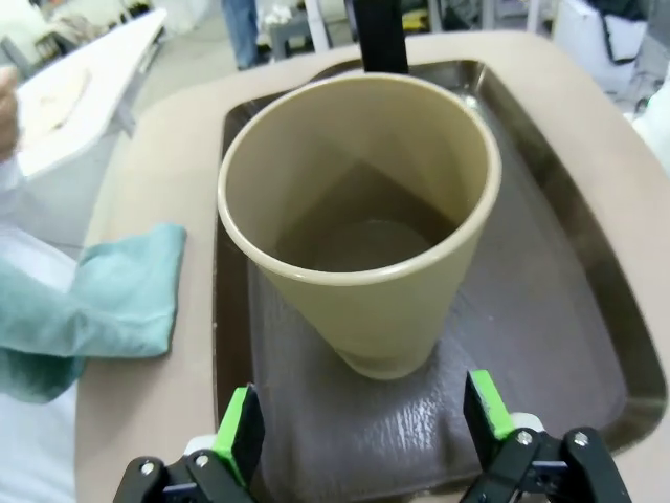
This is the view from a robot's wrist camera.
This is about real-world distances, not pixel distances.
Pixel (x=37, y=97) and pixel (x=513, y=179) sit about 101.3 cm from each other.
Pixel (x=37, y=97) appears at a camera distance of 66.7 cm.
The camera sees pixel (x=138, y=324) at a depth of 27.6 cm.
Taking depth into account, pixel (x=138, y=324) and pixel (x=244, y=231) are 21.0 cm apart.
